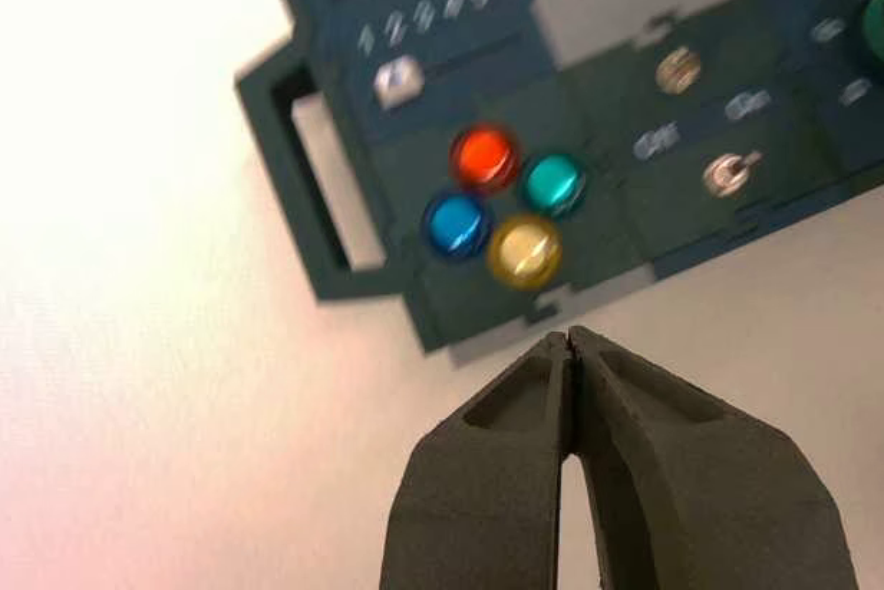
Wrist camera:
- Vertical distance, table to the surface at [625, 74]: 75 millimeters
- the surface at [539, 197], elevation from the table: 84 millimeters
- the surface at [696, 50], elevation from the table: 77 millimeters
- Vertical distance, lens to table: 359 millimeters
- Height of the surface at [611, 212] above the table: 76 millimeters
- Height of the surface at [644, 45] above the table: 76 millimeters
